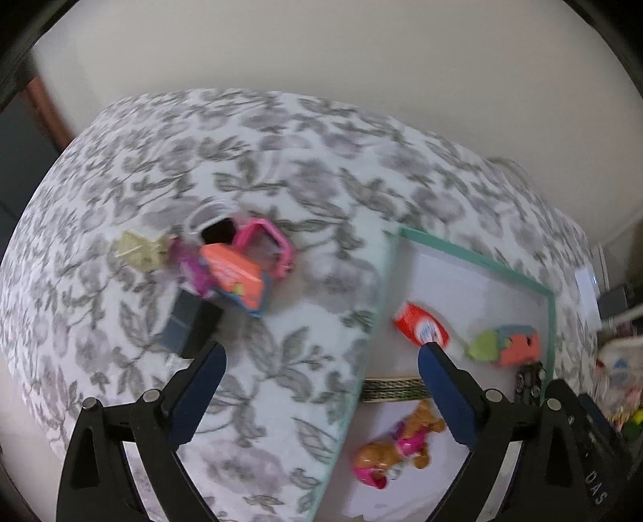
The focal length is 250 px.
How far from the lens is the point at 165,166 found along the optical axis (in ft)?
0.90

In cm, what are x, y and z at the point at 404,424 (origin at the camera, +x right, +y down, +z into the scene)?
(7.1, 12.5, 17.3)

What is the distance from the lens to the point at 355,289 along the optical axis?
8.91 inches

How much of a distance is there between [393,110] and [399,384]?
1.349 feet

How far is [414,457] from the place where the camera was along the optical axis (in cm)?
13.7

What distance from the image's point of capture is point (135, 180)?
0.873 feet

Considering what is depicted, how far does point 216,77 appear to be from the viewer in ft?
1.17

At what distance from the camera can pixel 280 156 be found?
0.28 m

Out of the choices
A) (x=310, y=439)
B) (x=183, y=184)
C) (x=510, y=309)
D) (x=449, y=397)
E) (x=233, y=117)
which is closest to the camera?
(x=449, y=397)

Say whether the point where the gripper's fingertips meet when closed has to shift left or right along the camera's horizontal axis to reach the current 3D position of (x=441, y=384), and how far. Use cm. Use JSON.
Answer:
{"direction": "right", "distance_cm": 4.7}

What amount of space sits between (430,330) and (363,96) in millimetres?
383

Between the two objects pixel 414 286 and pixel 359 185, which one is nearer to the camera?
pixel 414 286

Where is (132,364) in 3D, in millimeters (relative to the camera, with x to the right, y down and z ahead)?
(-190, 89, 184)

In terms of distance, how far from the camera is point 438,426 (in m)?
0.15

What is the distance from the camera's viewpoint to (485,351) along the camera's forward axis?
0.19 m

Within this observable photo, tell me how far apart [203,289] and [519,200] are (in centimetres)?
45.2

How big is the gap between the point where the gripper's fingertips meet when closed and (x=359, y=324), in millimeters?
92

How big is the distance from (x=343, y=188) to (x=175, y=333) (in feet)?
0.73

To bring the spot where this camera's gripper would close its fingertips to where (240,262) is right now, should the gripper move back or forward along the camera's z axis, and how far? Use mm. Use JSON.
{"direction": "forward", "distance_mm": 59}

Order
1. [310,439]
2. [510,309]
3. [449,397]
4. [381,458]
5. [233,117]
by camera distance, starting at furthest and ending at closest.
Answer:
[233,117] > [510,309] > [310,439] > [381,458] > [449,397]

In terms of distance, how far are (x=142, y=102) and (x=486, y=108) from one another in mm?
714

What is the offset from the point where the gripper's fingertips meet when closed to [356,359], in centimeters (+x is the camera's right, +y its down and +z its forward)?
(3.2, 3.8, 7.3)

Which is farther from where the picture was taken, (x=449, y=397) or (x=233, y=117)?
(x=233, y=117)

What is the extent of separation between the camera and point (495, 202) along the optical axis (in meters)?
0.28

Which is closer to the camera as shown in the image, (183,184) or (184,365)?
(184,365)

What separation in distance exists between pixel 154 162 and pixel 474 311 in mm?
461

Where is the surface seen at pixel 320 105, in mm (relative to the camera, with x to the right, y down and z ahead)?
(-1, -273, 328)
